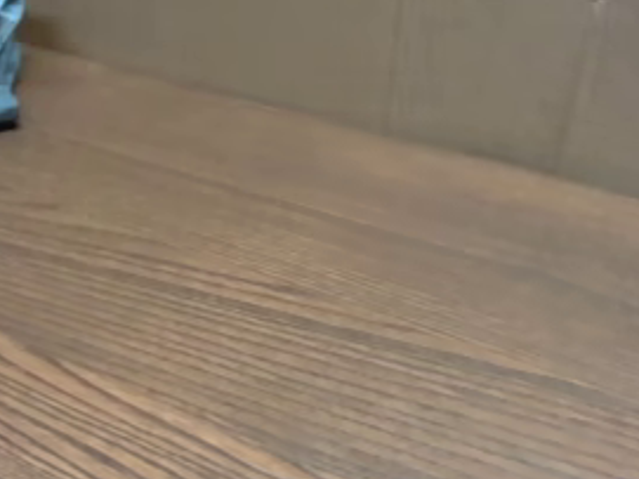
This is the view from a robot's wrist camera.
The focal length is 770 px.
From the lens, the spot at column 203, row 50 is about 71.4 cm away.
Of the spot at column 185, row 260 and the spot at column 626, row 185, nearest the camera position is the spot at column 185, row 260.
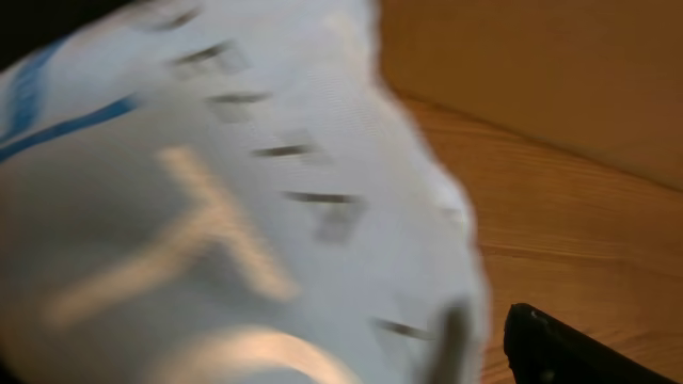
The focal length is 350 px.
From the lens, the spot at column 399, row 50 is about 33.4 cm away.
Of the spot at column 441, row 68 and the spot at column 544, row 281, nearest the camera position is the spot at column 441, row 68.
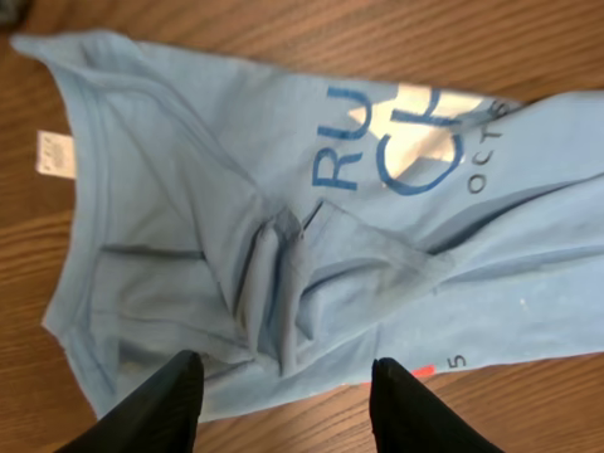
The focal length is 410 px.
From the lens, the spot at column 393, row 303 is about 29.7 cm away.
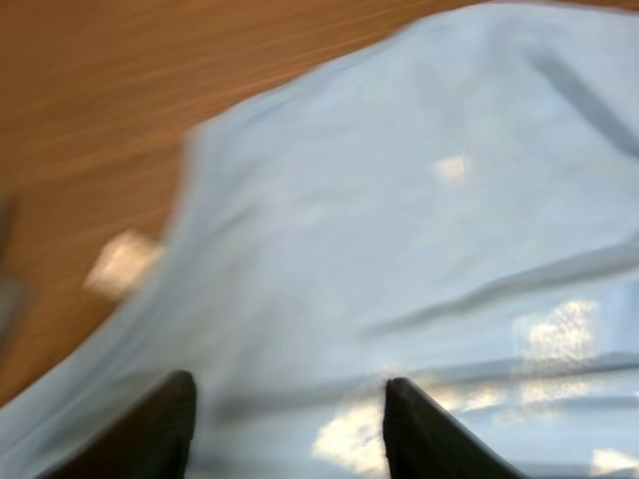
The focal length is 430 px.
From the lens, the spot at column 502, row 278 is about 27.6 cm away.
